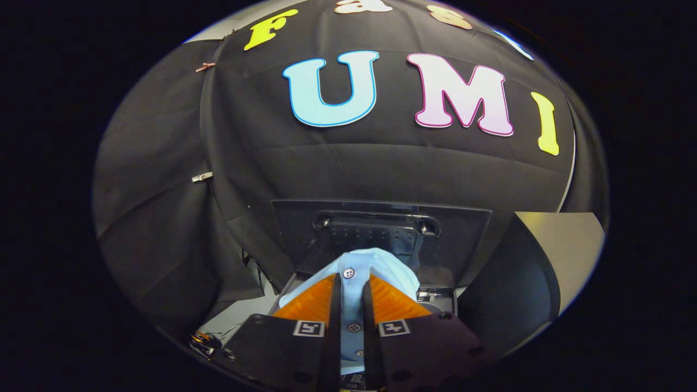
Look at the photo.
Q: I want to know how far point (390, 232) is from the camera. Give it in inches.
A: Point (390, 232) sits about 10.1 inches away.
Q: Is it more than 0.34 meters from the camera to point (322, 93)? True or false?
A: True.
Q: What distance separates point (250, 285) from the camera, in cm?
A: That's 86.3 centimeters.
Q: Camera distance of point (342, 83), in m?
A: Around 0.424 meters.
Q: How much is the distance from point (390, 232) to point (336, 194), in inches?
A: I'd say 15.7 inches.
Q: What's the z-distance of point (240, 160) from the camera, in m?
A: 0.627 meters from the camera.
